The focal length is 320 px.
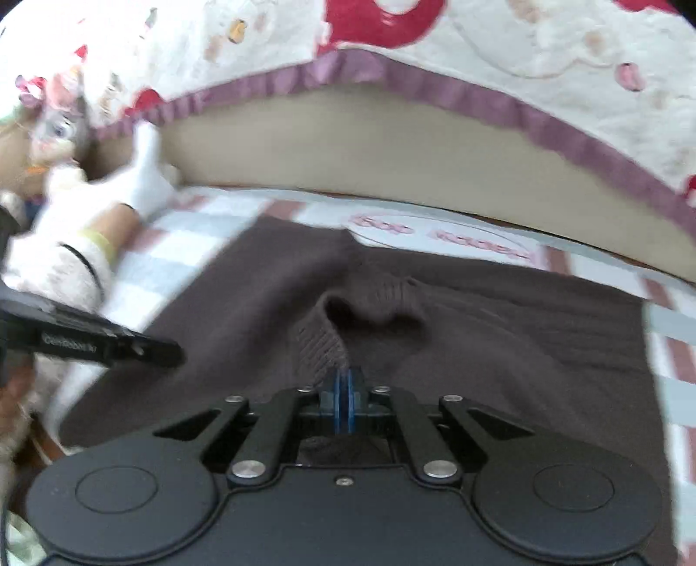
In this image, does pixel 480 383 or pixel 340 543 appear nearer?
pixel 340 543

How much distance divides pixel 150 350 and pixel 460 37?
47.3 centimetres

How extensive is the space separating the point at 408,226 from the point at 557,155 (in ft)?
0.801

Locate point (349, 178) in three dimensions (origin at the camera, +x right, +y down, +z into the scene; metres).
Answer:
(0.006, -0.192, 0.499)

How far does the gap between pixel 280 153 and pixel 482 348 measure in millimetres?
450

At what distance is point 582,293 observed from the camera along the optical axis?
0.983ft

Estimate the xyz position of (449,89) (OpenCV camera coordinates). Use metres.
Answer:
(0.133, -0.266, 0.338)

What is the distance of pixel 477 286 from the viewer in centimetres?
31.8

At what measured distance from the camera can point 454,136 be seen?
1.281ft

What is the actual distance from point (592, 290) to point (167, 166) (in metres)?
0.805

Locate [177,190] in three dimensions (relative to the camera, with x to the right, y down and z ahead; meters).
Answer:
(-0.375, -0.239, 0.627)

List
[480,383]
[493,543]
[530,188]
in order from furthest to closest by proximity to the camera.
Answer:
[530,188], [480,383], [493,543]

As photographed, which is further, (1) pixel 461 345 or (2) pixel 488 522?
(1) pixel 461 345

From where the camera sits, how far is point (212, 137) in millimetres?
534

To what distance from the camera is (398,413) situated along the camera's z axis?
3.25 inches

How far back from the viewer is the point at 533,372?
23.6cm

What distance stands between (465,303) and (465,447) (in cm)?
24.7

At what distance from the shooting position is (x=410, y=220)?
18.14 inches

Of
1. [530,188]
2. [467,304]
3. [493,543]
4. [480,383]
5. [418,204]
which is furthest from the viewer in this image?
[418,204]

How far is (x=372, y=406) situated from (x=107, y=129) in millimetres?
935

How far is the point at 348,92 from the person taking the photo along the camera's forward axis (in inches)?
15.79

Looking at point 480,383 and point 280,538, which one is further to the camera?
point 480,383

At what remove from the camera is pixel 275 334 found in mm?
271
